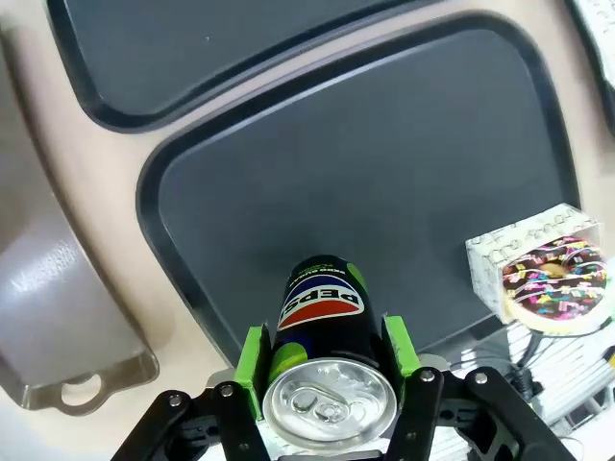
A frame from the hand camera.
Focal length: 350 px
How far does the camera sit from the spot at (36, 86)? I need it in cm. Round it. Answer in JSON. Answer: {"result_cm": 21}
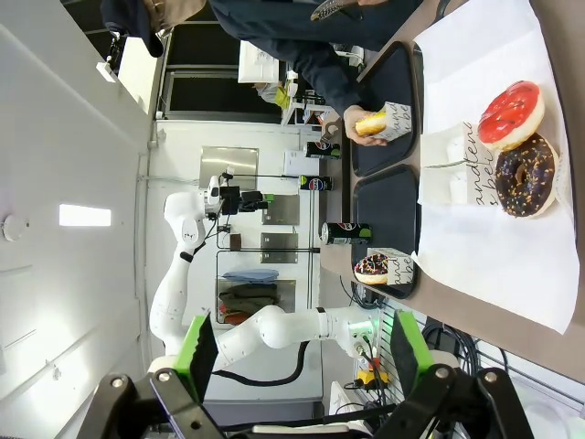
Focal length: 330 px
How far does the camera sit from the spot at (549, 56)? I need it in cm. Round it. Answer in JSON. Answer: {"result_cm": 25}
